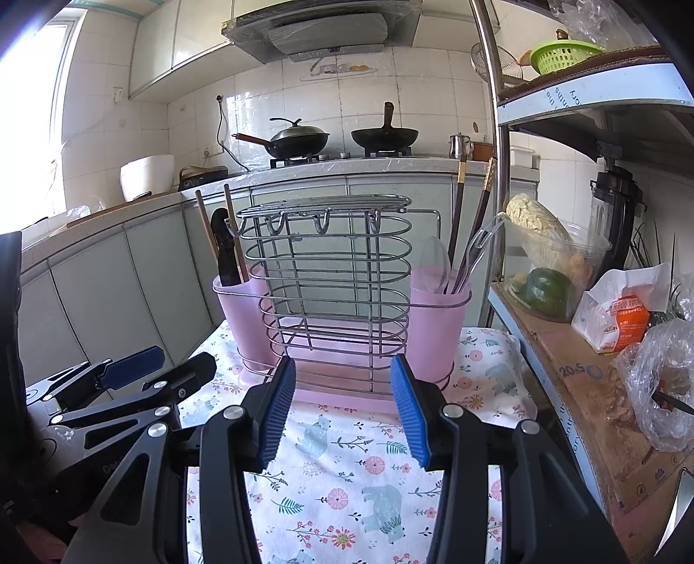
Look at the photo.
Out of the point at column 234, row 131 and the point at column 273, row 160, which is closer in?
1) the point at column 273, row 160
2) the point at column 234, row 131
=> 1) the point at column 273, row 160
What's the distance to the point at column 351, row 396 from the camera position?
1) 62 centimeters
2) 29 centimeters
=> 2) 29 centimeters
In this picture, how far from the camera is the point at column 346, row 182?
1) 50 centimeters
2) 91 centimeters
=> 2) 91 centimeters
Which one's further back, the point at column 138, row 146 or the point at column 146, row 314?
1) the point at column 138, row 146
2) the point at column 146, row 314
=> 1) the point at column 138, row 146
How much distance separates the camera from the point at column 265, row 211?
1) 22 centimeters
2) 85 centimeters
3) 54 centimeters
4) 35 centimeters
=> 1) 22 centimeters
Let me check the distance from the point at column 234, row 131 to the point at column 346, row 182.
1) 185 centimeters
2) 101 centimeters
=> 2) 101 centimeters
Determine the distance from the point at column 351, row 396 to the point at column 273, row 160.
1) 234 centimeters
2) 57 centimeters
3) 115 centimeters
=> 3) 115 centimeters
